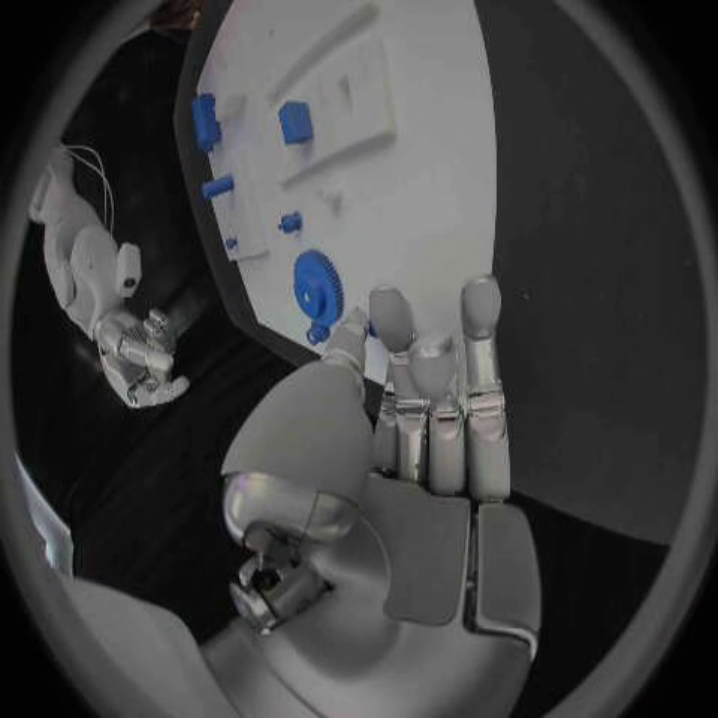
true distance the gear at [316, 286] to the spot at pixel [492, 252] (meters) ... 0.14
the spot at pixel [286, 223] depth from viewpoint (meters) ... 0.16
measured depth of the spot at pixel [427, 244] (meters) ... 0.12
deeper object, the spot at pixel [485, 177] vs the spot at pixel [256, 189] ... spot at pixel [256, 189]
the gear at [316, 286] depth (meters) ... 0.18
front-most of the spot at pixel [269, 320], the spot at pixel [516, 207] ... spot at pixel [516, 207]
